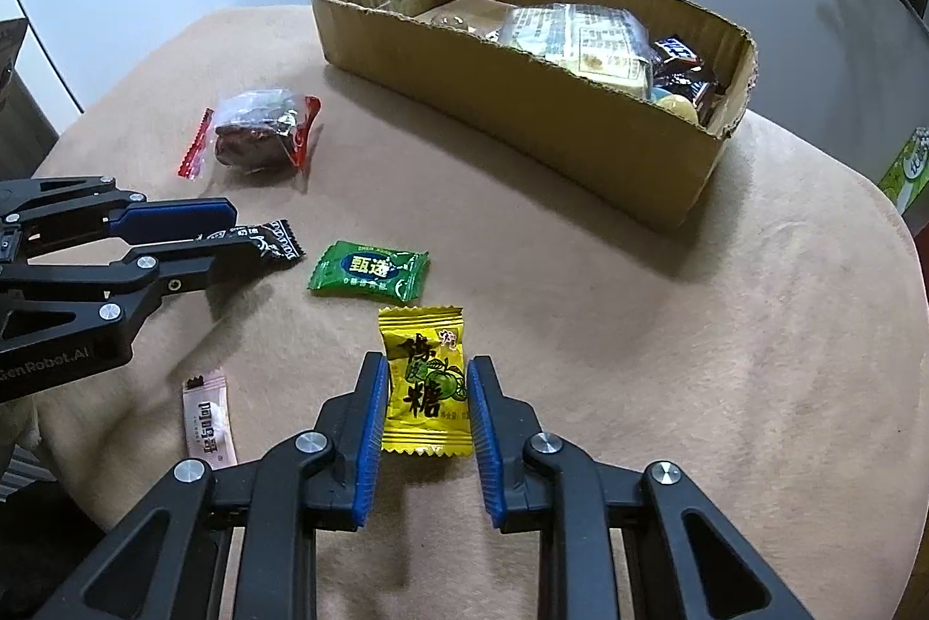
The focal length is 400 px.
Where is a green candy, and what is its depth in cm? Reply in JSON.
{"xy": [349, 268], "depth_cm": 16.1}
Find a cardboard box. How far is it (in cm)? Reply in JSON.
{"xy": [646, 160], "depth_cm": 14.0}
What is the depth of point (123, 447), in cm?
12.8
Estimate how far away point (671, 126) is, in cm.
12.0
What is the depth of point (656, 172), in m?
0.142
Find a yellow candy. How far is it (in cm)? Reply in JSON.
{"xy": [428, 422], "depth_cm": 11.3}
